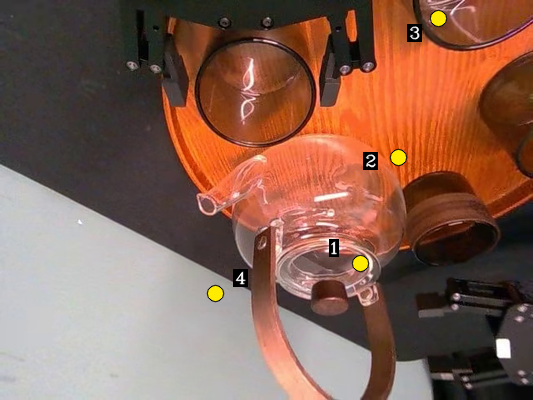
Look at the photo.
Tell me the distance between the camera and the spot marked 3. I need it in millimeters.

168 mm

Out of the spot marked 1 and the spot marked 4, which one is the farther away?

the spot marked 4

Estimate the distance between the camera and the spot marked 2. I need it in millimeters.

286 mm

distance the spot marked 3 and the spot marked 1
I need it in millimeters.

160 mm

